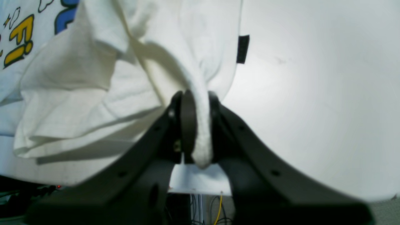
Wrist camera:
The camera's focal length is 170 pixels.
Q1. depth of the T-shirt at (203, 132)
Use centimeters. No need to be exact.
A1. ~10 centimeters

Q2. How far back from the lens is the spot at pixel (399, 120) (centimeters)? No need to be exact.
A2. ~11 centimeters

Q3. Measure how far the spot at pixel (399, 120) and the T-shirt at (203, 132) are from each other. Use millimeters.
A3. ~125 millimeters

